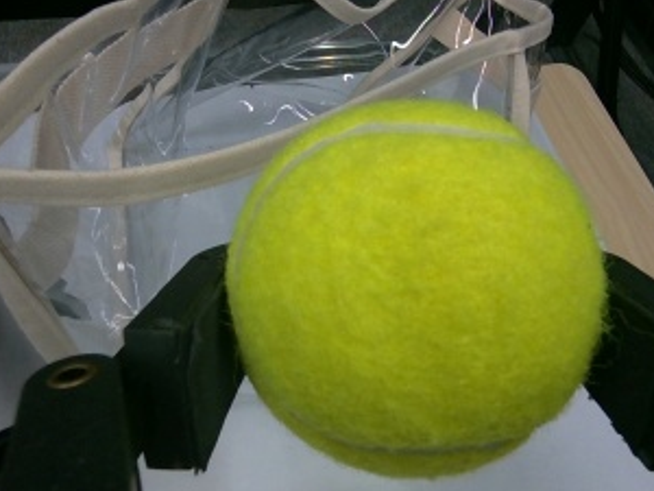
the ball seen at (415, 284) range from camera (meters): 0.06
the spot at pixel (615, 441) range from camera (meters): 0.30
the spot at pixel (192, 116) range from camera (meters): 0.39
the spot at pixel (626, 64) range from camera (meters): 1.35
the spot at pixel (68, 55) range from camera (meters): 0.15
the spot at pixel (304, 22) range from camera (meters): 0.30
